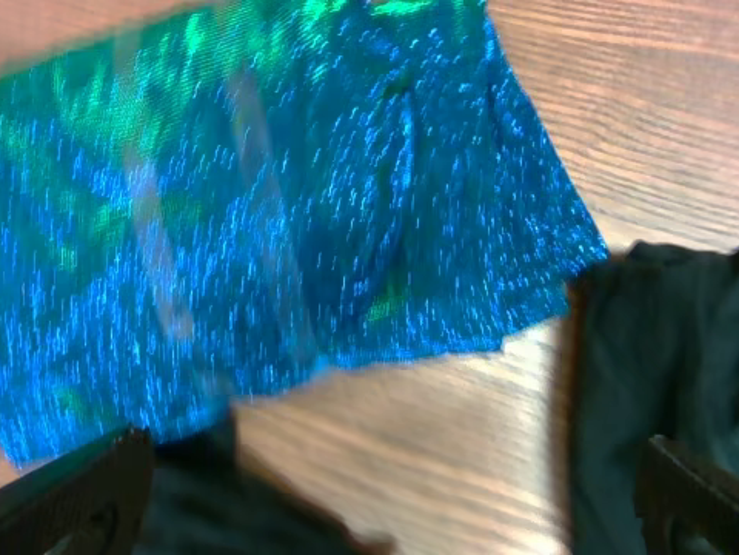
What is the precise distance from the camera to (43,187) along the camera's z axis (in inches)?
9.42

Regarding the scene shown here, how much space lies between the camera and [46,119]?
0.803 ft

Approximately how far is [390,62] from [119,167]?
13.5 centimetres

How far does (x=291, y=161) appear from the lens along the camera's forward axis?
22.7 centimetres

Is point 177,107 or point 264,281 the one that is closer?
point 264,281

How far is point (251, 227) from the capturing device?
0.22 meters

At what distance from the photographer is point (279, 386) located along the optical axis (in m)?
0.22

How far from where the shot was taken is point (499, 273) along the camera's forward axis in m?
0.20

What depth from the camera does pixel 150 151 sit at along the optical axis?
0.24m

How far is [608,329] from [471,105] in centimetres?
11.4

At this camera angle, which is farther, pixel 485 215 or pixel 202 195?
pixel 202 195

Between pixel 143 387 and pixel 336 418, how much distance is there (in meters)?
0.09

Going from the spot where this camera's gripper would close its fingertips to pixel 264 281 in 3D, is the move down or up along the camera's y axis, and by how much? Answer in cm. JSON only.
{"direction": "up", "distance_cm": 3.2}

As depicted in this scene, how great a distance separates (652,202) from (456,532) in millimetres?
163

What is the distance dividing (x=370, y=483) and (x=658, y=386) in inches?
4.69

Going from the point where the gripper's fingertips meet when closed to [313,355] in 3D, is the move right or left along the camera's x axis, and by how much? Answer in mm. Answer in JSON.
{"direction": "left", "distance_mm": 28}

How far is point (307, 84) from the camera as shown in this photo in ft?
0.77

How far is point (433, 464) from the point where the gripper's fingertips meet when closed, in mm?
124

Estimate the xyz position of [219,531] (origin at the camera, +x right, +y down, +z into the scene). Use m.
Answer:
(-0.063, 0.107, 0.213)

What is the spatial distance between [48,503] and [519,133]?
209 millimetres

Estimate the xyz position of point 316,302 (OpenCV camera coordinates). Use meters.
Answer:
(-0.022, 0.011, 0.216)

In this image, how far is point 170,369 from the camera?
22.1 centimetres

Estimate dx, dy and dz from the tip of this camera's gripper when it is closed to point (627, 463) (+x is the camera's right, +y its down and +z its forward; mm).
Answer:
(87, 31, 75)

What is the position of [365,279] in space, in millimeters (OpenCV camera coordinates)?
(-1, 1, 213)
